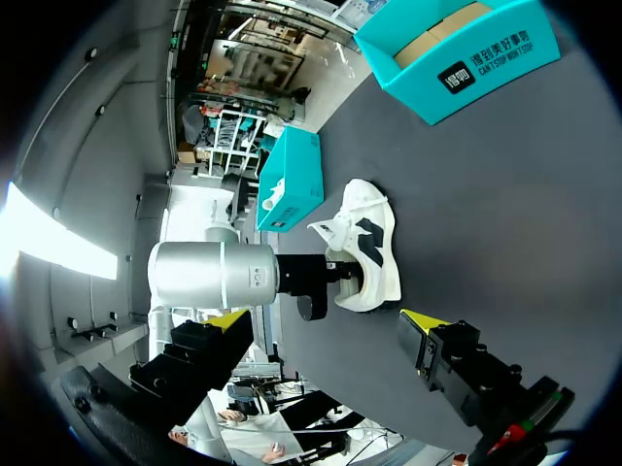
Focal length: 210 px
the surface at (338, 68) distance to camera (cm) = 221
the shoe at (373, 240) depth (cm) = 38
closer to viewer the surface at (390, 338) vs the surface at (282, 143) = surface at (390, 338)
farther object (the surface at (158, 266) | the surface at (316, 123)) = surface at (316, 123)
